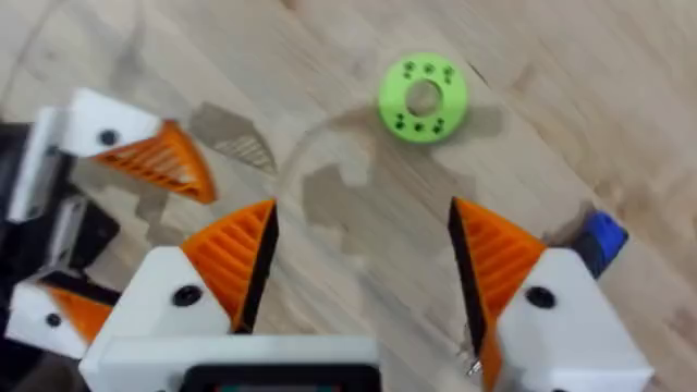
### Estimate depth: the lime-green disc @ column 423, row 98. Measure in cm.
40.8 cm.

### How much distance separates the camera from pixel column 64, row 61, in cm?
40.6 cm.

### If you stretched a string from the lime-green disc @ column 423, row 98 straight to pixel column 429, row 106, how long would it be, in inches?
0.4 in.

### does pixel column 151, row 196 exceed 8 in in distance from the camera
Yes.

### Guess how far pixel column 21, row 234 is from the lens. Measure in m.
0.249 m.

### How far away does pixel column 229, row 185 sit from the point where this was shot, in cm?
42.8 cm.

